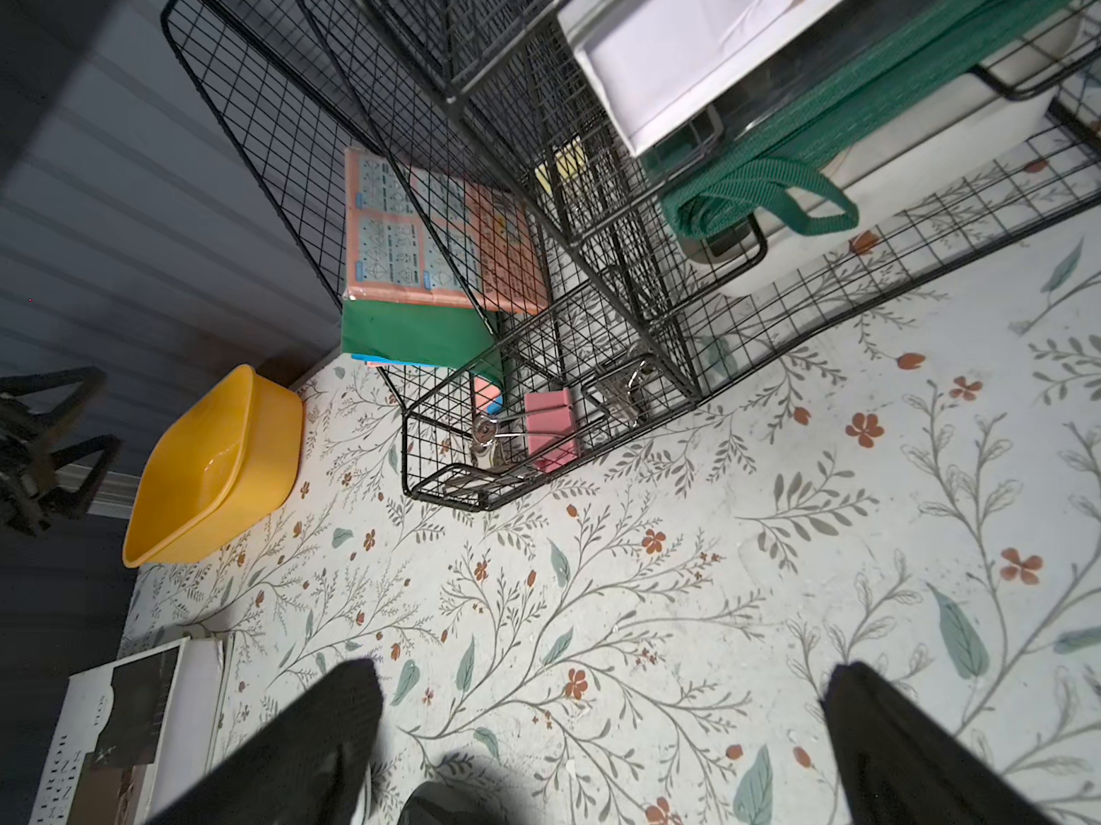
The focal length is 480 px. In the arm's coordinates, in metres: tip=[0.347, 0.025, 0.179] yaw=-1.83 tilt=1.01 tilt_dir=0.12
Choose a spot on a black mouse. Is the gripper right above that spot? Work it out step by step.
Black mouse: at (448, 818)
Where the gripper would land: (794, 671)
Error right in the image ≈ -0.191 m
Error up in the image ≈ -0.071 m
Image right, in the arm's axes = (cos(yaw), sin(yaw)) = (cos(-1.83), sin(-1.83)) = (-0.256, -0.967)
Image up, in the arm's axes = (-sin(yaw), cos(yaw)) = (0.967, -0.256)
Move = error right × image right + error up × image up = -0.191 × (-0.256, -0.967) + (-0.071) × (0.967, -0.256) = (-0.020, 0.203) m
Goal = tip + move = (0.347, 0.025) + (-0.020, 0.203) = (0.327, 0.228) m
Length of the move = √((-0.020)² + 0.203²) = 0.204 m
Lined up (within 0.02 m)? 0.204 ≥ 0.02, so no
